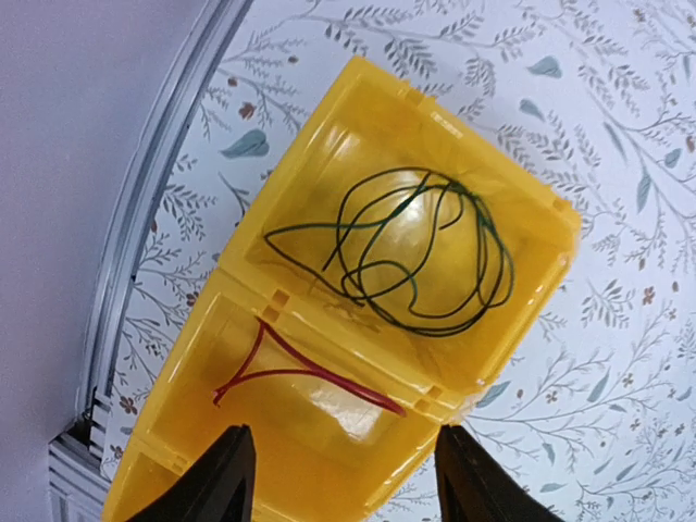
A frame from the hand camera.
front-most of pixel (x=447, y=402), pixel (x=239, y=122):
pixel (x=447, y=402)
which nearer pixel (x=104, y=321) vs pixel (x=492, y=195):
pixel (x=492, y=195)
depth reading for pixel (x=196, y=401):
9 inches
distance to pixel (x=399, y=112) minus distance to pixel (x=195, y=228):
-3 inches
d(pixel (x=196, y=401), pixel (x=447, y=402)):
6 inches
